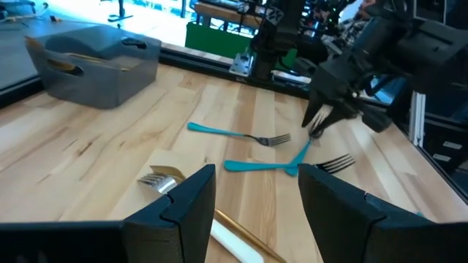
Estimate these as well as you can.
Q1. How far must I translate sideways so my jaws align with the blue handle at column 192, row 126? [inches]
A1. 3 in to the left

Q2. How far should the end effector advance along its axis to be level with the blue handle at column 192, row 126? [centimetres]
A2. 28 cm

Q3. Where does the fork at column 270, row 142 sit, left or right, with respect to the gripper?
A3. Right

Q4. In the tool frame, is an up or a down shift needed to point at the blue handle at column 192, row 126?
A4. Down

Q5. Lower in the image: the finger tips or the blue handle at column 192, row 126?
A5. The finger tips

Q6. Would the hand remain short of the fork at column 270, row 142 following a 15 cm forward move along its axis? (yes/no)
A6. Yes

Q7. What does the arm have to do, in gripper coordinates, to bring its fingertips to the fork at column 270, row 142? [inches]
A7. 2 in to the right, 4 in down and 11 in forward

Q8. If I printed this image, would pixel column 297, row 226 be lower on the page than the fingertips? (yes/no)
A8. Yes

